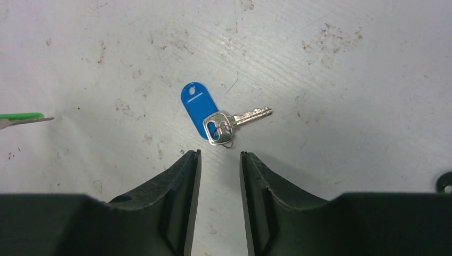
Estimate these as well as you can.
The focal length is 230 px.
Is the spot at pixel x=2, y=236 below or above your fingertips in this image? below
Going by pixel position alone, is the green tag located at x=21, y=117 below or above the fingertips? above
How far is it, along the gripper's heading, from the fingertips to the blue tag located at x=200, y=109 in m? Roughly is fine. around 0.05 metres
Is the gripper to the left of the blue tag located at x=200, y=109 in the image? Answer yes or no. no
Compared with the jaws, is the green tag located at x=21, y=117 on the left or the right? left
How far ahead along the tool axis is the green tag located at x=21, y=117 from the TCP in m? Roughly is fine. around 0.06 metres
